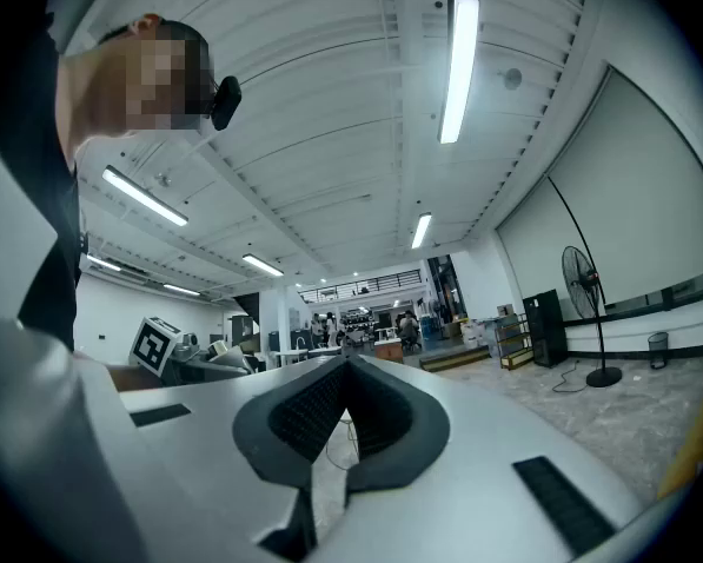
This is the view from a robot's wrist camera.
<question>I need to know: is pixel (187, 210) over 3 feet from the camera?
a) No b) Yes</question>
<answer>b</answer>
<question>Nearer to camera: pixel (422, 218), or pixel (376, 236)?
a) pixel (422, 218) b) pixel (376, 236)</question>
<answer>a</answer>
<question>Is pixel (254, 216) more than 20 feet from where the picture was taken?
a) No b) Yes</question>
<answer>a</answer>
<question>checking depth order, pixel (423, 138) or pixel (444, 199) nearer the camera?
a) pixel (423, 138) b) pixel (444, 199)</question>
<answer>a</answer>
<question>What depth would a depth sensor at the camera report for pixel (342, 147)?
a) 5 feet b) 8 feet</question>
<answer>a</answer>
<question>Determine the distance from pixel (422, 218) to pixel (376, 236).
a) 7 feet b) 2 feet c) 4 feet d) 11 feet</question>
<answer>c</answer>
